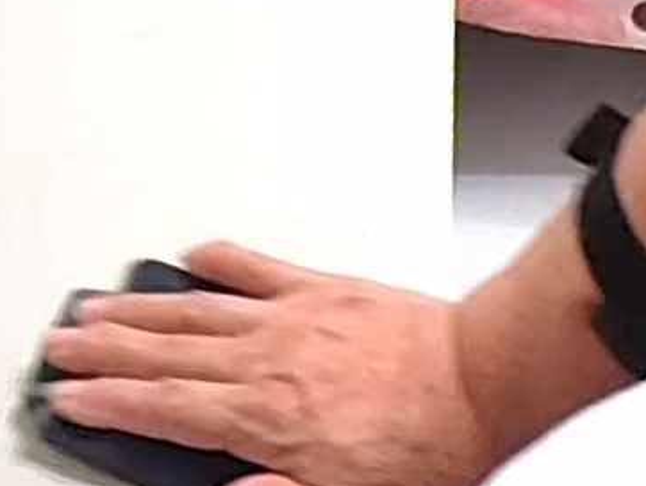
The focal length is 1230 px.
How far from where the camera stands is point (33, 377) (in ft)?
1.488

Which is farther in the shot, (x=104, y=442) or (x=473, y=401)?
(x=104, y=442)

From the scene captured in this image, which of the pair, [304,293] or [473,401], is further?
[304,293]

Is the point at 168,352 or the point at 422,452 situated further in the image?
the point at 168,352

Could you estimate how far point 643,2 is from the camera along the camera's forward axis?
1.195m

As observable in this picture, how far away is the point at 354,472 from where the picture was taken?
393 mm

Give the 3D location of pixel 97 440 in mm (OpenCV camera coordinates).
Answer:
(-78, 68, 438)

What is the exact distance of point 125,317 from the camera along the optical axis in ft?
1.481

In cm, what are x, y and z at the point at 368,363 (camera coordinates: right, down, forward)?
(1.5, 4.0, 41.0)

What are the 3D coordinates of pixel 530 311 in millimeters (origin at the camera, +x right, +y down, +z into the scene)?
(63, 21, 373)

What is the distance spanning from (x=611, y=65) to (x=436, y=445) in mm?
939

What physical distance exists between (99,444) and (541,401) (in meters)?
0.156

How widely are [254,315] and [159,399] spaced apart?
4.3 centimetres

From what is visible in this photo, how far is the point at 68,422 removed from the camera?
1.442ft

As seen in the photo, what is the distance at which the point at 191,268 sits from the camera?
467 mm

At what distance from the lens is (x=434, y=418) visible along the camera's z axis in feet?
1.300

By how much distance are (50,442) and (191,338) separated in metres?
0.063

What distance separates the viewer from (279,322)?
43.0cm

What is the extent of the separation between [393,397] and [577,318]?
2.75 inches

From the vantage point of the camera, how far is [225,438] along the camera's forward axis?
414 mm

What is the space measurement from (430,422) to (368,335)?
0.135ft
